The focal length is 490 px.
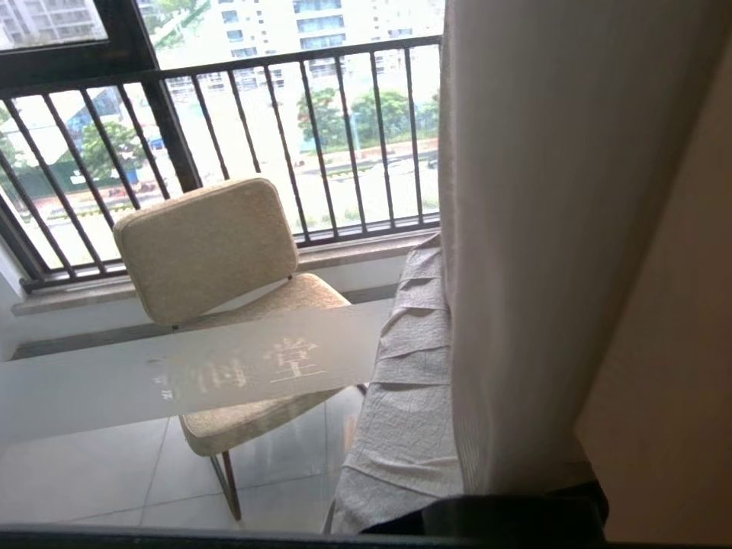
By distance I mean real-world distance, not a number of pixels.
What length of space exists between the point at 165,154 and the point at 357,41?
754 mm

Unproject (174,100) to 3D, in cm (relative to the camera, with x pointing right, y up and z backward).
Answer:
(-60.2, 55.4, -166.1)

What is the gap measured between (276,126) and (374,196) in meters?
0.428

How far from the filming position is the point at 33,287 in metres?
1.996

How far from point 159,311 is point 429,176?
39.96 inches

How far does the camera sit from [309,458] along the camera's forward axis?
1574 mm

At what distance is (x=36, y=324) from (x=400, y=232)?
4.727 ft

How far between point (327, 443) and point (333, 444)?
0.022 m

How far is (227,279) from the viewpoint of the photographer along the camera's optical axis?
1.600 m

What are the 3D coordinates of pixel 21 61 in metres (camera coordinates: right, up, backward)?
(-1.006, 0.629, -1.577)

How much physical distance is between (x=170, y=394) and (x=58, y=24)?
1632 millimetres

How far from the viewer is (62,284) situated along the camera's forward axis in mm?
2011

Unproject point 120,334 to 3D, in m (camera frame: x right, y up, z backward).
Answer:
(-0.946, -0.237, -2.047)

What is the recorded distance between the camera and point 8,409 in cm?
32.1

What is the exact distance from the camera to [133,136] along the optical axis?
1.720 meters

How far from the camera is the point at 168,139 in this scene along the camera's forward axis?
173.3 centimetres

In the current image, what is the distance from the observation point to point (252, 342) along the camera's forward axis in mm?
319

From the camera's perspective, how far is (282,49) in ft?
5.219
